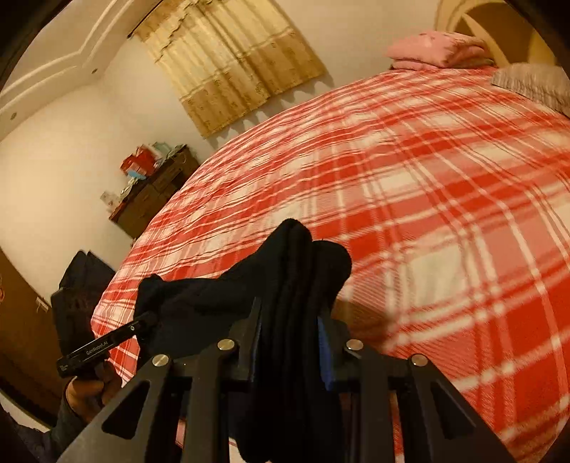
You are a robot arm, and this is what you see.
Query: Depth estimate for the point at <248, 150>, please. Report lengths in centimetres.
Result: Approximately 80.9 centimeters
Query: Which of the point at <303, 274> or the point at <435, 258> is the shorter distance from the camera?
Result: The point at <303, 274>
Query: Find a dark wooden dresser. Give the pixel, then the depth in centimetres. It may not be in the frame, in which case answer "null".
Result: <153, 192>, 186.0 centimeters
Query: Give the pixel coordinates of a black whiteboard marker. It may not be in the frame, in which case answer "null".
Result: null
